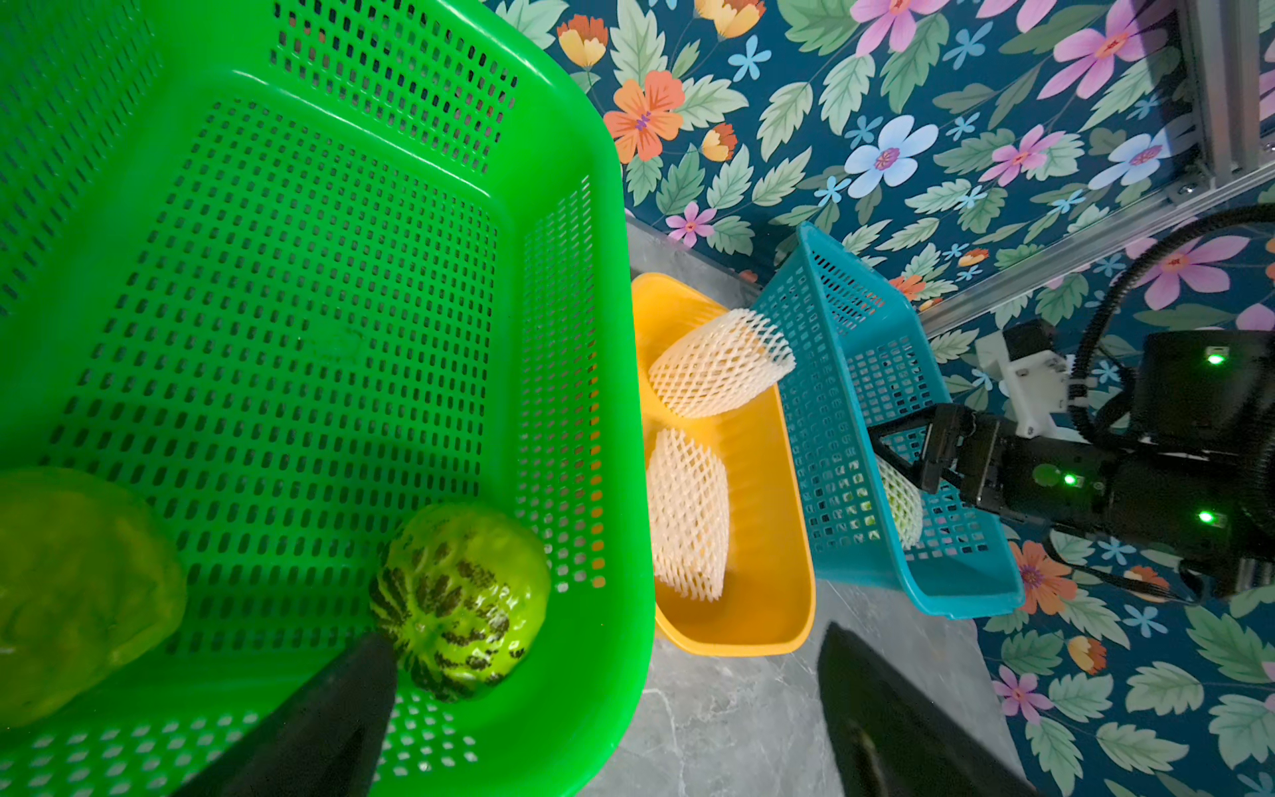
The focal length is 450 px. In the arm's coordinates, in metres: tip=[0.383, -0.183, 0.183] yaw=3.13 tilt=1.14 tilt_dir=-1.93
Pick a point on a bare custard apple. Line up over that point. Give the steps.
Bare custard apple: at (463, 601)
Where the gripper would land: (457, 672)
Gap right in the image ≈ -0.004 m
Gap up in the image ≈ 0.022 m
Image right, in the arm's axes = (cos(yaw), sin(yaw)) = (cos(3.13), sin(3.13)) = (-1.000, 0.012)
Image up, in the arm's axes = (-sin(yaw), cos(yaw)) = (-0.012, -1.000)
Move = gap right × image right + gap up × image up = -0.004 × (-1.000, 0.012) + 0.022 × (-0.012, -1.000) = (0.004, -0.022) m
New position = tip + move = (0.383, -0.183) + (0.004, -0.022) = (0.387, -0.205) m
Length of the move = √(0.004² + (-0.022)²) = 0.022 m
Lined up already (within 0.02 m)? 0.022 ≥ 0.02, so no
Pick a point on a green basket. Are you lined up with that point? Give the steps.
Green basket: at (290, 290)
Where the gripper would land: (457, 672)
Gap right in the image ≈ -0.101 m
Gap up in the image ≈ 0.166 m
Image right, in the arm's axes = (cos(yaw), sin(yaw)) = (cos(3.13), sin(3.13)) = (-1.000, 0.012)
Image up, in the arm's axes = (-sin(yaw), cos(yaw)) = (-0.012, -1.000)
Move = gap right × image right + gap up × image up = -0.101 × (-1.000, 0.012) + 0.166 × (-0.012, -1.000) = (0.099, -0.167) m
New position = tip + move = (0.383, -0.183) + (0.099, -0.167) = (0.482, -0.350) m
Length of the move = √(0.099² + (-0.167)²) = 0.194 m
Lined up (within 0.02 m)? 0.194 ≥ 0.02, so no
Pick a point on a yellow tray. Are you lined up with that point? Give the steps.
Yellow tray: at (758, 614)
Where the gripper would land: (457, 672)
Gap right in the image ≈ 0.220 m
Gap up in the image ≈ 0.038 m
Image right, in the arm's axes = (cos(yaw), sin(yaw)) = (cos(3.13), sin(3.13)) = (-1.000, 0.012)
Image up, in the arm's axes = (-sin(yaw), cos(yaw)) = (-0.012, -1.000)
Move = gap right × image right + gap up × image up = 0.220 × (-1.000, 0.012) + 0.038 × (-0.012, -1.000) = (-0.220, -0.035) m
New position = tip + move = (0.383, -0.183) + (-0.220, -0.035) = (0.163, -0.218) m
Length of the move = √((-0.220)² + (-0.035)²) = 0.223 m
Lined up (within 0.02 m)? 0.223 ≥ 0.02, so no
